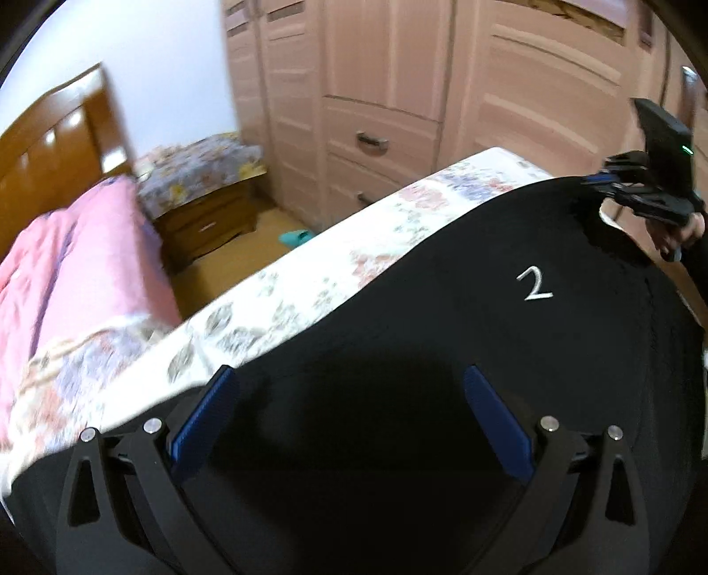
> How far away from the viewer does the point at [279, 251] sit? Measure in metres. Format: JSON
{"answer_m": 1.194}
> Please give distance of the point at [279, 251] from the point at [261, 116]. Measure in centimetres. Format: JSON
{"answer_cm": 64.4}
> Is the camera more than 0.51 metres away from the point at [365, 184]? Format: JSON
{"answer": true}
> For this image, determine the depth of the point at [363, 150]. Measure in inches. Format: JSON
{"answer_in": 28.1}
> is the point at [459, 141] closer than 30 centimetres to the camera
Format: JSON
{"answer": false}
